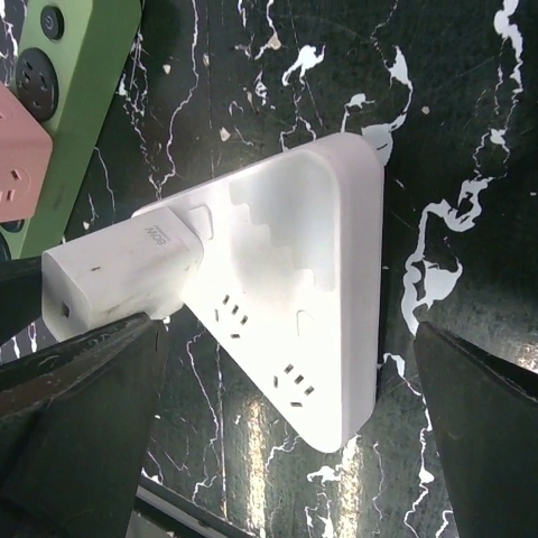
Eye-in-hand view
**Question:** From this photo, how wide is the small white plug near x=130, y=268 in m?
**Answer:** Approximately 0.035 metres.

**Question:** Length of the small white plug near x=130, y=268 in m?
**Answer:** Approximately 0.070 metres.

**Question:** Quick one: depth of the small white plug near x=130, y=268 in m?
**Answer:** 0.168 metres.

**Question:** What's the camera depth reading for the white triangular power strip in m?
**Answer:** Depth: 0.170 metres.

